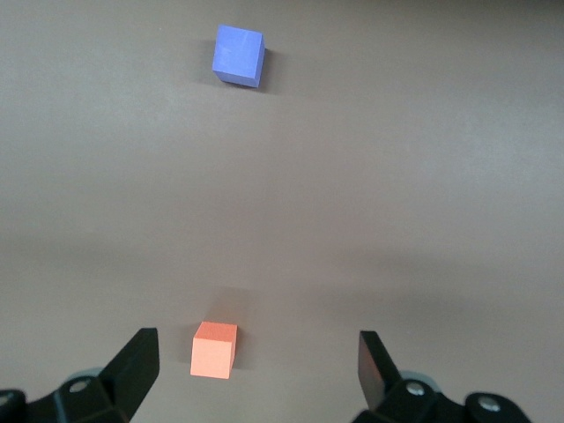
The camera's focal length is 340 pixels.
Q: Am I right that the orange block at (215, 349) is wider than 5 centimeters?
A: yep
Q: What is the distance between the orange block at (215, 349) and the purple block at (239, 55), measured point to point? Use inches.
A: 17.0 inches
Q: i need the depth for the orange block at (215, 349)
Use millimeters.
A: 526 millimeters
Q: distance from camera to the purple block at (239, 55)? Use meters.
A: 0.459 meters
